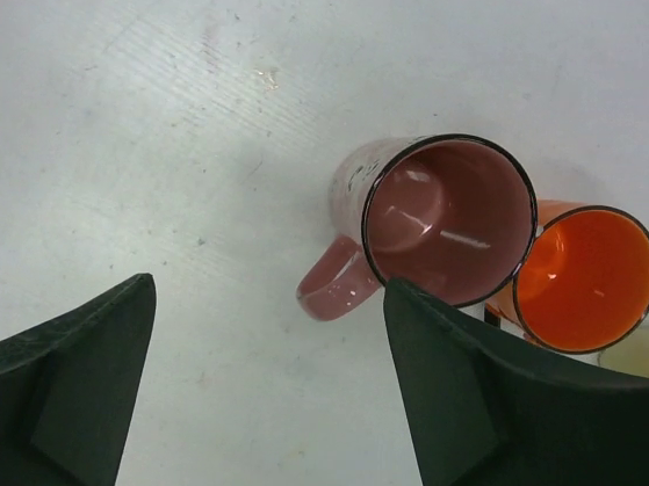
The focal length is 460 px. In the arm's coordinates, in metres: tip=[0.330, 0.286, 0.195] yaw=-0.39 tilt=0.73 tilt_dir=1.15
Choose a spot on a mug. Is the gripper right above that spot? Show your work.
Mug: pixel (434, 211)
Where the gripper would land: (266, 217)
Error right in the image ≈ 0.116 m
Error up in the image ≈ 0.007 m
Image right, in the arm's axes = (cos(yaw), sin(yaw)) = (cos(-0.39), sin(-0.39)) = (0.925, -0.380)
Image up, in the arm's axes = (-sin(yaw), cos(yaw)) = (0.380, 0.925)
Move = error right · image right + error up · image up = 0.116 · (0.925, -0.380) + 0.007 · (0.380, 0.925) = (0.110, -0.038) m
Goal = tip + move = (0.330, 0.286) + (0.110, -0.038) = (0.440, 0.248) m
Distance to move = √(0.110² + (-0.038)²) = 0.116 m
Lined up (within 0.02 m)? 0.116 ≥ 0.02, so no
